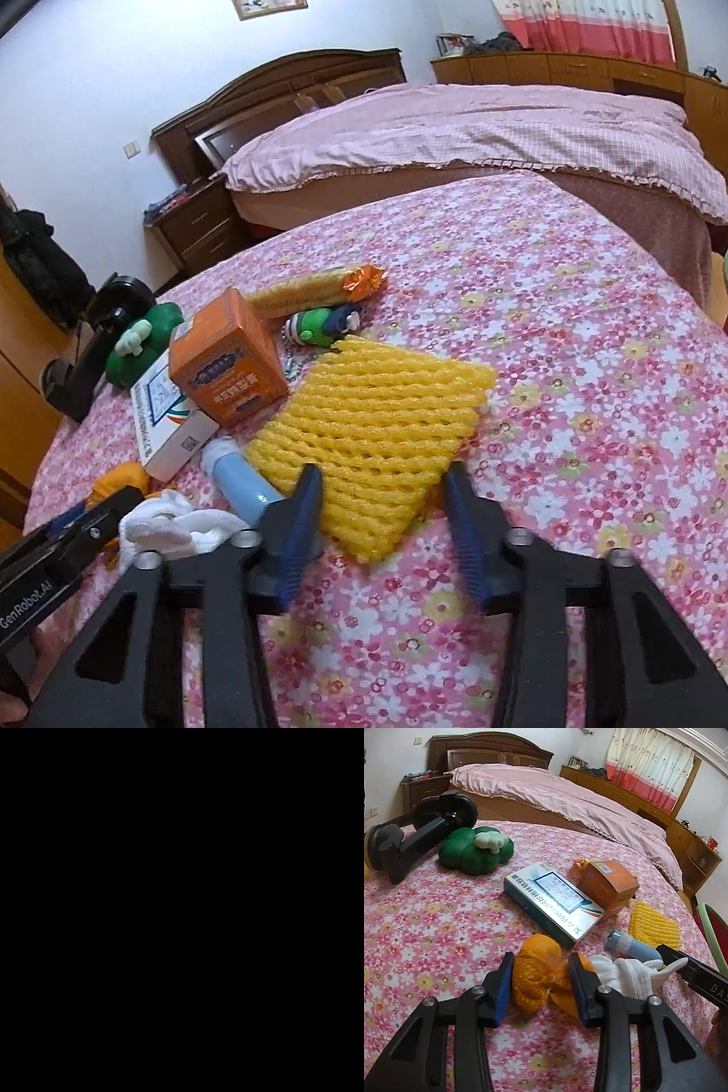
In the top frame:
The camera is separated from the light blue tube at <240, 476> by 123 mm.
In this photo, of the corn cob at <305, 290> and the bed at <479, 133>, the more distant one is the bed.
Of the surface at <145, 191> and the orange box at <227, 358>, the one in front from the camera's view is the orange box at <227, 358>.
